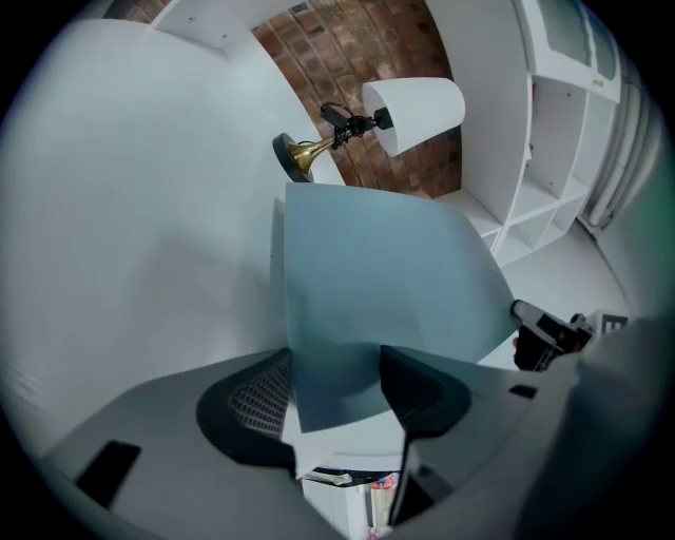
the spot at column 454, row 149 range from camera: 428 mm
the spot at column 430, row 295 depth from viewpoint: 114 mm
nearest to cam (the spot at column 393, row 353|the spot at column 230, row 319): the spot at column 393, row 353
